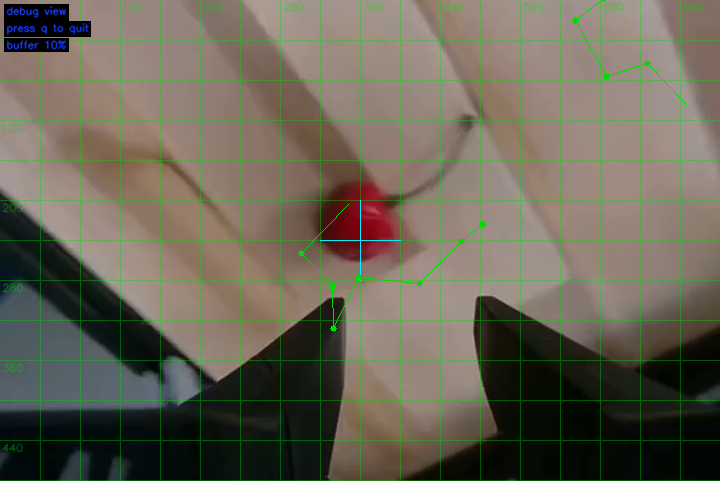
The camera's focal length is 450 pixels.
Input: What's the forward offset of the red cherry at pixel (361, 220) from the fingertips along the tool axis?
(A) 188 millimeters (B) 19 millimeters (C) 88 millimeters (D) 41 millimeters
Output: B
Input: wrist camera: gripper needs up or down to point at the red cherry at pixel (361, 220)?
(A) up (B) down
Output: A
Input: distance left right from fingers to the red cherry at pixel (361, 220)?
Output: left: 13 millimeters
